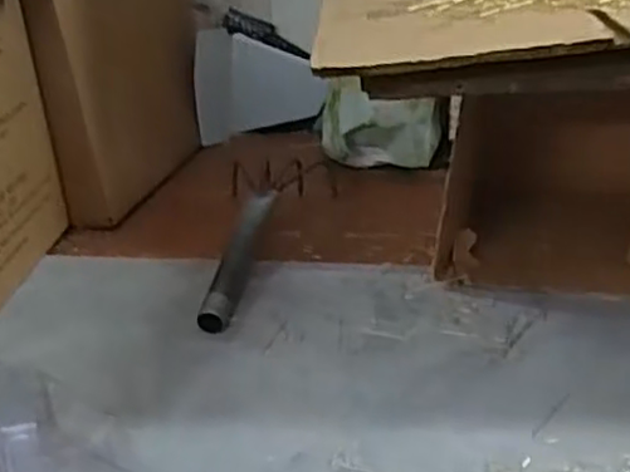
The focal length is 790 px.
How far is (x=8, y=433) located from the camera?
1.558ft

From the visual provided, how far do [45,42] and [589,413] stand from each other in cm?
61.0

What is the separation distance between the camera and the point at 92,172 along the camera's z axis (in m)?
0.857

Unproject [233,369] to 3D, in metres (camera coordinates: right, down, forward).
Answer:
(-0.065, 0.106, 0.610)

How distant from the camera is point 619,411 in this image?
1.820 feet

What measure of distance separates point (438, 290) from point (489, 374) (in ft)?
0.398

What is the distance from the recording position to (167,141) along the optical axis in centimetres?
101.3

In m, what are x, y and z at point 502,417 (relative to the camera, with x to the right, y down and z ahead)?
(0.126, 0.125, 0.544)

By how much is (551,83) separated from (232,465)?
319 millimetres

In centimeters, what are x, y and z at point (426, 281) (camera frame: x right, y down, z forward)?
(9.6, 4.2, 70.9)

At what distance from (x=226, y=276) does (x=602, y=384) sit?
1.035ft

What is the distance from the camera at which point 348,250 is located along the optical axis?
0.837 metres

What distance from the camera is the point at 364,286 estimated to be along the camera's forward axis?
2.346 ft

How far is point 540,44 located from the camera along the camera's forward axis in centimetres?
49.2

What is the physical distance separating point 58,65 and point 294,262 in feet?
1.045

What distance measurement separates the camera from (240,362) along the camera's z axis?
0.619m

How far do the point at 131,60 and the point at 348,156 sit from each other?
28.1 cm

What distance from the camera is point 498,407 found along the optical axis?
1.821 feet
